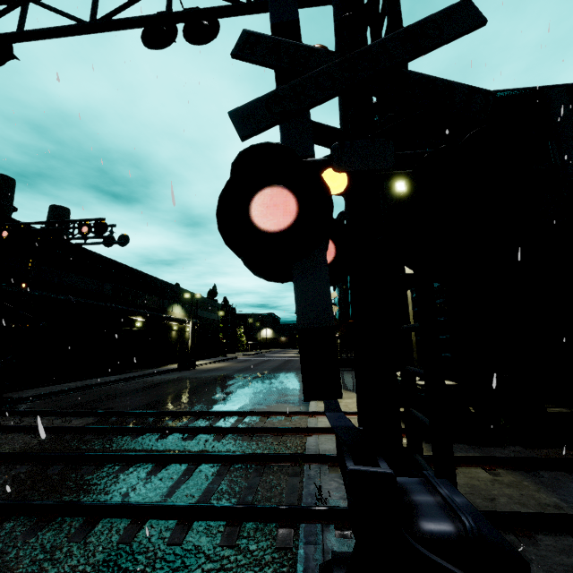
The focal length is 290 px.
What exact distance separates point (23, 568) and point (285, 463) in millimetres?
4278

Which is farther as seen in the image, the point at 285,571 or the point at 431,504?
the point at 285,571

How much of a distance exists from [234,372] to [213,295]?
4027 cm

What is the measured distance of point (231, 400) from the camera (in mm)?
14922

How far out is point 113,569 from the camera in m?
3.67

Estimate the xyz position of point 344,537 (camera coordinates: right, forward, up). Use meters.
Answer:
(0.79, 3.94, -3.45)

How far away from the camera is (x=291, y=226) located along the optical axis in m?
1.80

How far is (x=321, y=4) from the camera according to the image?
4.59 metres

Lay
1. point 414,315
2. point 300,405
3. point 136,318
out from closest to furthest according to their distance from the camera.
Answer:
point 414,315, point 300,405, point 136,318

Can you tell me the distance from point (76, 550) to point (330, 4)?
899cm

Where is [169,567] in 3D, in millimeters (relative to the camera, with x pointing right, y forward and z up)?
(-1495, 3666, -3592)

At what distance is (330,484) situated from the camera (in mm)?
5414

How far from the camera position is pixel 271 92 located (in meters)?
2.11

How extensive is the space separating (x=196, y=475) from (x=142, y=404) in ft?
33.1

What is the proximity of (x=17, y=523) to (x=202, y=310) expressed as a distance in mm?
47875

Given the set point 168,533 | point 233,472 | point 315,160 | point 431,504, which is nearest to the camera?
point 431,504

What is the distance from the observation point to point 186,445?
26.5ft

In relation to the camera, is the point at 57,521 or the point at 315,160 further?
the point at 57,521

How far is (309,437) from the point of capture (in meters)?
8.05

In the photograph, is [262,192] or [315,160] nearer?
[262,192]

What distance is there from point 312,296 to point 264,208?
2.16ft

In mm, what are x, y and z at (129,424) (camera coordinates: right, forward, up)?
(-5639, 10281, -4964)

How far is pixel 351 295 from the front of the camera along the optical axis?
321 cm
